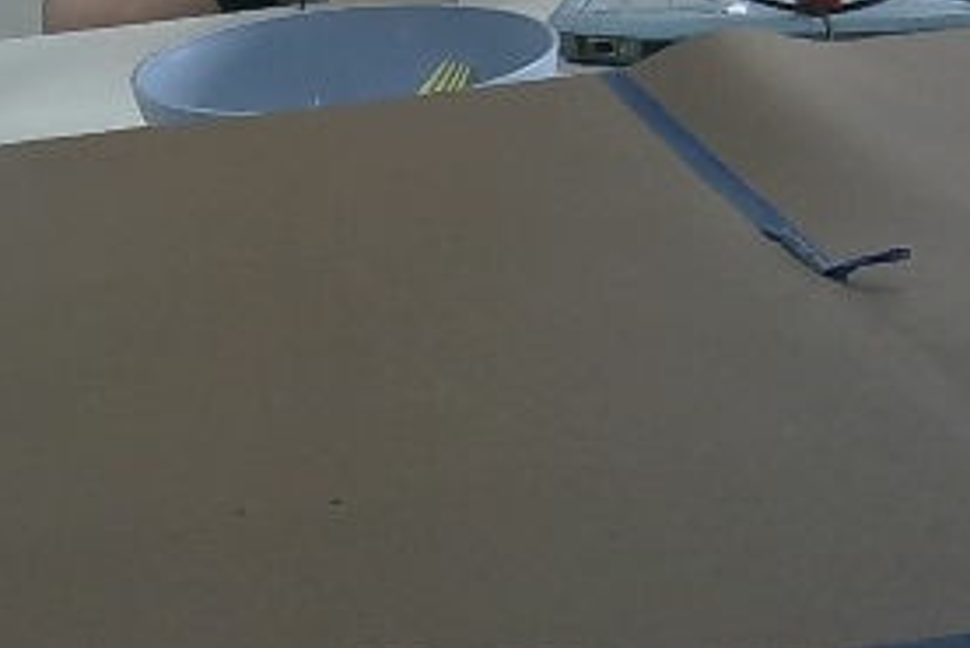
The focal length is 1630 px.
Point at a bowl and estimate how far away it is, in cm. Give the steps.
Location: (341, 54)
Edge pixels: (134, 78), (551, 29)
Span in the image = √((551 - 134)² + (78 - 29)²) = 420 px
Real span ≈ 19.7 cm
Depth = focal length × real span / span in the image = 1630 × 19.7 / 420 = 76.5 cm
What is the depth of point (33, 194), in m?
0.581
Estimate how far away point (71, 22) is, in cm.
133.6
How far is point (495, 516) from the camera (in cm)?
34.8
